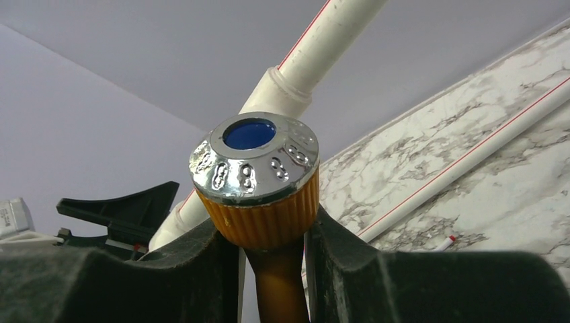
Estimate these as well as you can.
| the ribbed knob sideways correction | Left by 0.3 centimeters. |
